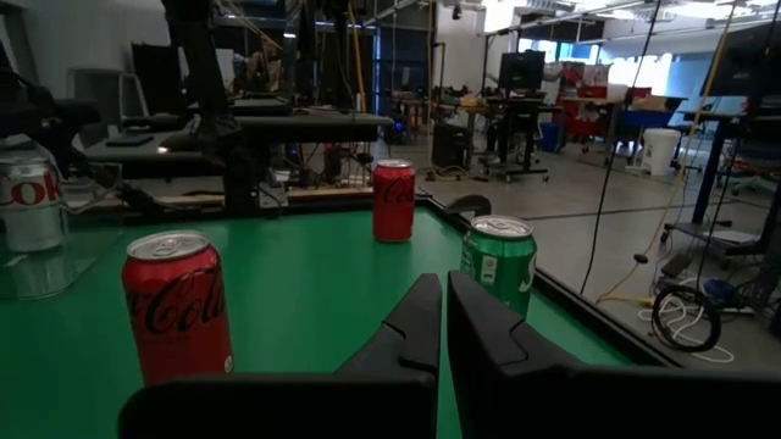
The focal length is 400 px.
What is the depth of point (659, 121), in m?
4.745
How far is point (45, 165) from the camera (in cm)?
46.5
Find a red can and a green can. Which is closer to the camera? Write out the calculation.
Red can: pixel (172, 272), depth ≈ 25.9 cm
Green can: pixel (500, 245), depth ≈ 33.2 cm
Depths: 25.9 < 33.2
Closer: red can
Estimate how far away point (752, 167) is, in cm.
302.3
